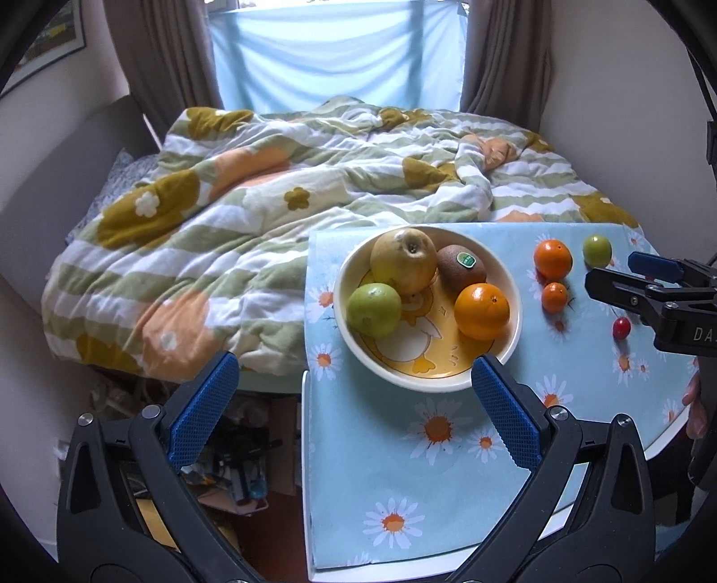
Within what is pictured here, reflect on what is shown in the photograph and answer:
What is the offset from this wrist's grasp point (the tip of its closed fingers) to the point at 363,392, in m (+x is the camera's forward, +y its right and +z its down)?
(0.115, 0.007, 0.077)

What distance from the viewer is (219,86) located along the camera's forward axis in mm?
1052

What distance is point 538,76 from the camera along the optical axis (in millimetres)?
899

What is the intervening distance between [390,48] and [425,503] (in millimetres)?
1617

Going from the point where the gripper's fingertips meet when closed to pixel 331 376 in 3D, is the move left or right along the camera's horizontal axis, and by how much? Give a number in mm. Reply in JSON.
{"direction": "left", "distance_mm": 24}

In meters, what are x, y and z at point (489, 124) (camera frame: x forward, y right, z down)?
(1.031, 0.611, -0.687)

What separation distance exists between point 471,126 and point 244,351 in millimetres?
1188

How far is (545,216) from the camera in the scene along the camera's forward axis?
605 mm

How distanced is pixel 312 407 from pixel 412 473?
11.2 centimetres

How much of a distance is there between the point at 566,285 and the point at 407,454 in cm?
30.4

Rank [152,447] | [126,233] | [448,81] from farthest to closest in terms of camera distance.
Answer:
1. [448,81]
2. [126,233]
3. [152,447]

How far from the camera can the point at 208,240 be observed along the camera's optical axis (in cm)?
60.9

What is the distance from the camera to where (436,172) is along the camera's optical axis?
712 mm

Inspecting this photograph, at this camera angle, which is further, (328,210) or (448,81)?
(448,81)

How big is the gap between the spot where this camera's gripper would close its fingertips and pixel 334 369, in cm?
14.4

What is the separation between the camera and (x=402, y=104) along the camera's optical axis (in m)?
1.30

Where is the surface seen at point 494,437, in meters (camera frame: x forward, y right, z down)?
(0.207, 0.133, 0.157)

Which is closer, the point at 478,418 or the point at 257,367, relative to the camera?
the point at 478,418

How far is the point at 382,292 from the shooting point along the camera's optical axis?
0.826ft

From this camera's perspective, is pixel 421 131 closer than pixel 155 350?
No

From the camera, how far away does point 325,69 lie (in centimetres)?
112.5

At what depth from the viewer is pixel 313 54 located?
105.1 centimetres

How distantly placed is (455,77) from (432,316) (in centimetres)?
152.7

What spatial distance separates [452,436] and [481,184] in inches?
23.59

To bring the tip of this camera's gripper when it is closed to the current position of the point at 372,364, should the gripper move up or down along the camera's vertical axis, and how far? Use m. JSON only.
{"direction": "down", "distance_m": 0.042}

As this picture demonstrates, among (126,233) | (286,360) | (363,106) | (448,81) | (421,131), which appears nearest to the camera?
(286,360)

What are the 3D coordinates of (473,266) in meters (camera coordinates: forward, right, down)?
(0.278, 0.126, -0.009)
